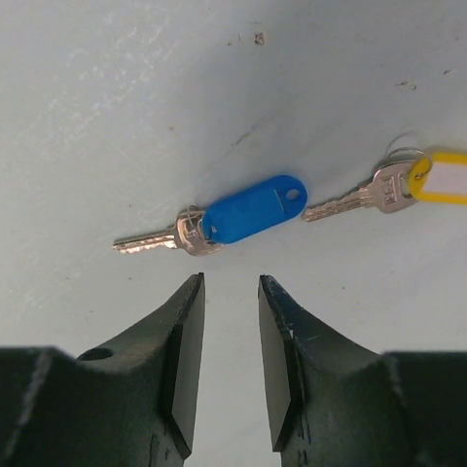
Query: Pretend the robot grabs the yellow-tagged key at [447, 177] and brings it to the blue-tagged key at [269, 203]. Does the gripper carry it left or right in the frame?
Result: left
Query: Would you say my fingertips are to the right of the small silver key at [381, 192]? (yes/no)
Result: no
